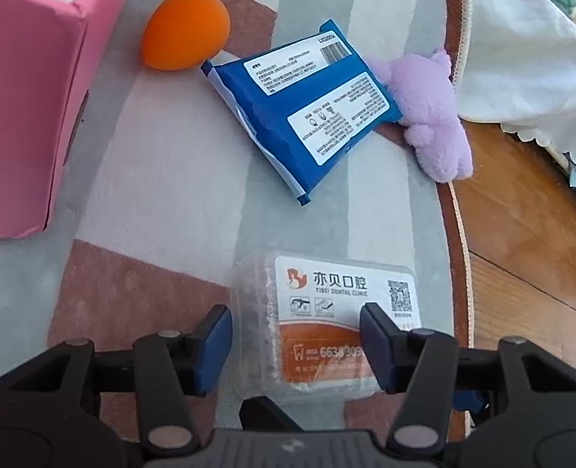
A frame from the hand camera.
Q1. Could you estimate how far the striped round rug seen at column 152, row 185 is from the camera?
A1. 17.2 cm.

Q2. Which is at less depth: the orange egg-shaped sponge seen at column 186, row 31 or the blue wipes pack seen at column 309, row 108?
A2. The orange egg-shaped sponge.

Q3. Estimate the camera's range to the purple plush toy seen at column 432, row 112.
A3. 27.5 cm.

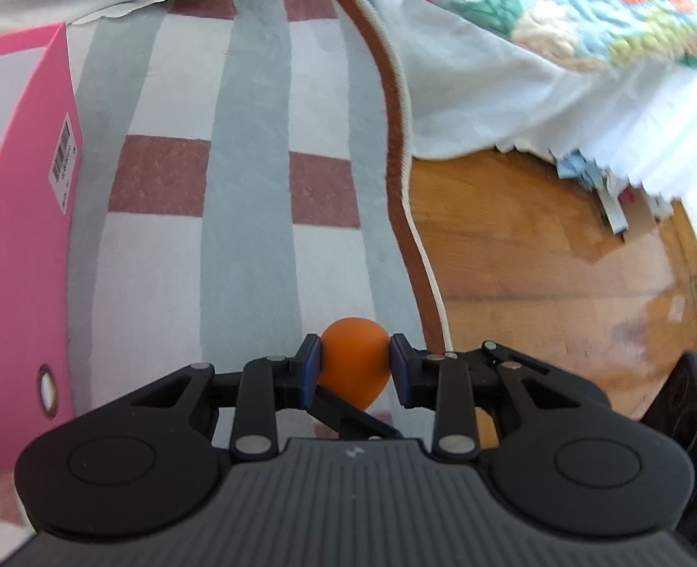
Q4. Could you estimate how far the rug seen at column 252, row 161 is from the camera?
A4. 24.5 cm.

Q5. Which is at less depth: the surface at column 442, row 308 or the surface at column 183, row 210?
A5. The surface at column 183, row 210.

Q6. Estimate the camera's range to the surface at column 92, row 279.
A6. 16.7 cm.

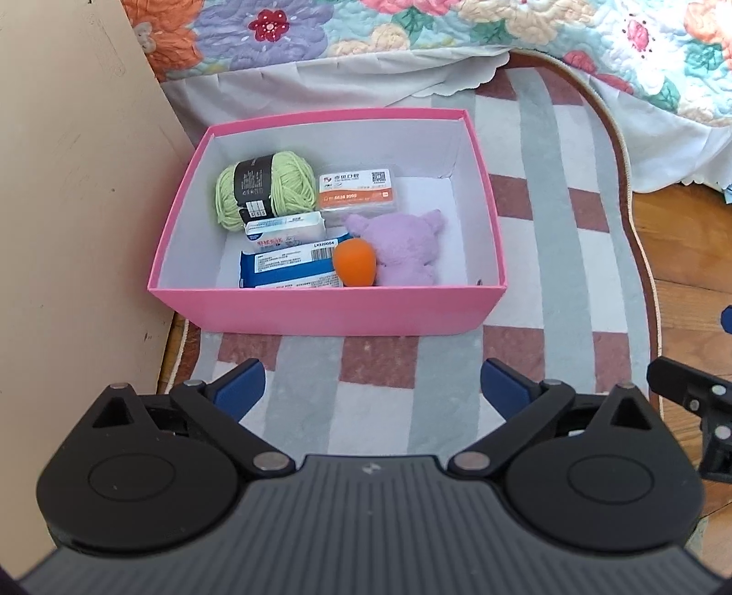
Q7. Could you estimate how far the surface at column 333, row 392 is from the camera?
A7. 30.8 cm.

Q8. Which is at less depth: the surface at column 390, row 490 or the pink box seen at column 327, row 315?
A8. The surface at column 390, row 490.

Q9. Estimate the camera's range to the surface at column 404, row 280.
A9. 31.6 cm.

